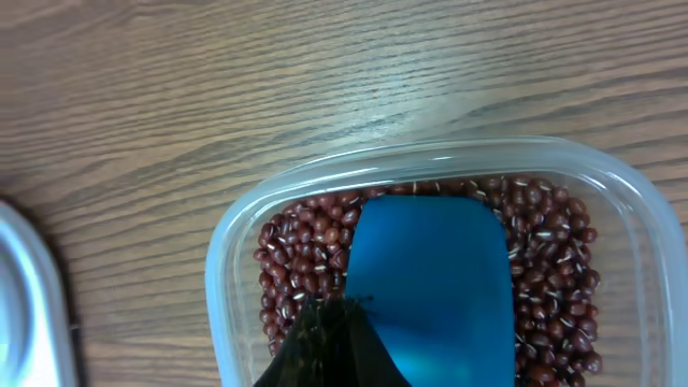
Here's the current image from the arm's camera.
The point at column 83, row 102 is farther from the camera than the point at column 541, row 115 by 4.9 centimetres.
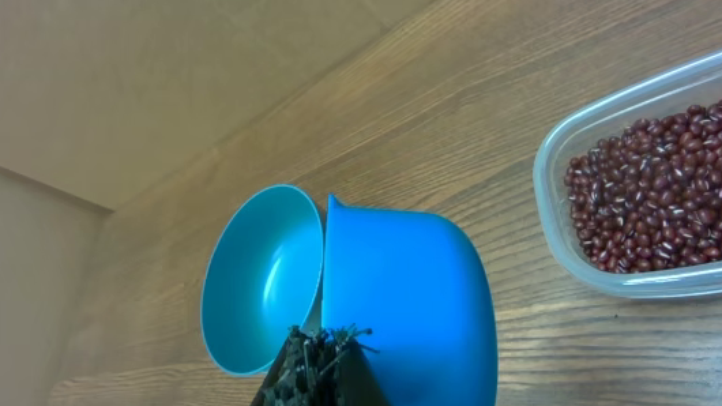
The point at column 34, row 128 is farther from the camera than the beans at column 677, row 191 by 47.7 centimetres.
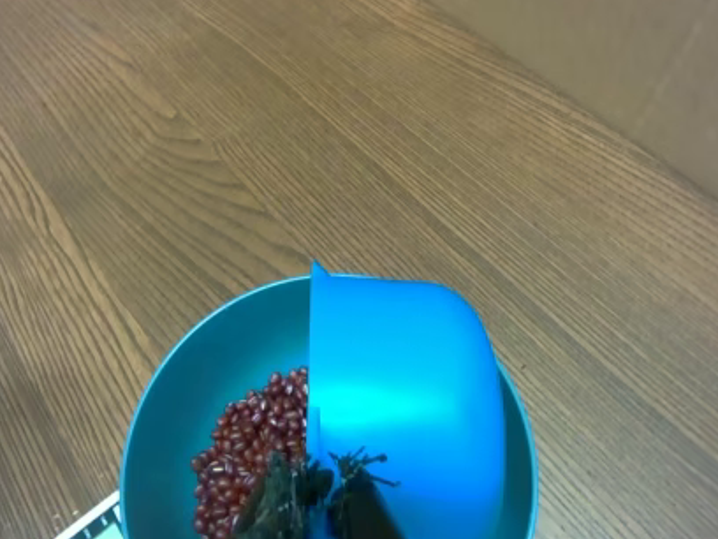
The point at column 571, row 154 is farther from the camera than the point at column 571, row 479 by 12.1 centimetres.
